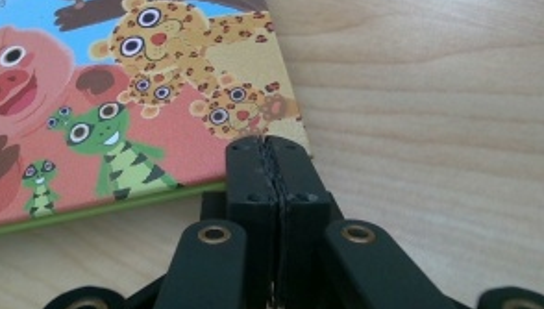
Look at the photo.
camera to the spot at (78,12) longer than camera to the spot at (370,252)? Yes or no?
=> yes
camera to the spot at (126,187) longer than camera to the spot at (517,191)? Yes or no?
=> no
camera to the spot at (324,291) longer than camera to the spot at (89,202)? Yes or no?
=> no
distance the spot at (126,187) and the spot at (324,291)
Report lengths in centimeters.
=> approx. 5.3 cm
